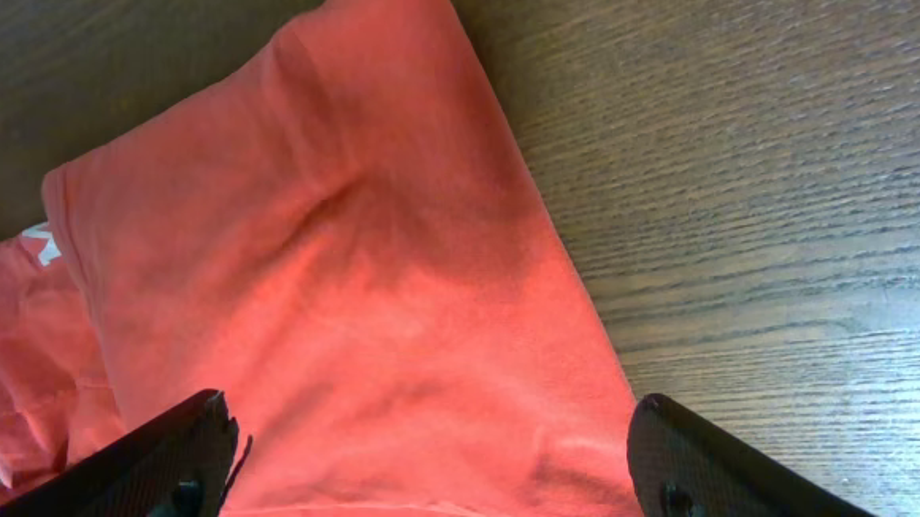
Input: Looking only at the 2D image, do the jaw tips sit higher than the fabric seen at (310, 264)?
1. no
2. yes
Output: 1. no
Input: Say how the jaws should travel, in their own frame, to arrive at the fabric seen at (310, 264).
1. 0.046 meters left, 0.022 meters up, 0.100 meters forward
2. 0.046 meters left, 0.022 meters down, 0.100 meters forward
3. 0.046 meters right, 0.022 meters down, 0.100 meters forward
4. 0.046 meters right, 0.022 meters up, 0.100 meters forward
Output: 2. 0.046 meters left, 0.022 meters down, 0.100 meters forward
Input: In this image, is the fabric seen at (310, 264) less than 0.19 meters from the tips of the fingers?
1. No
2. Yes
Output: 2. Yes
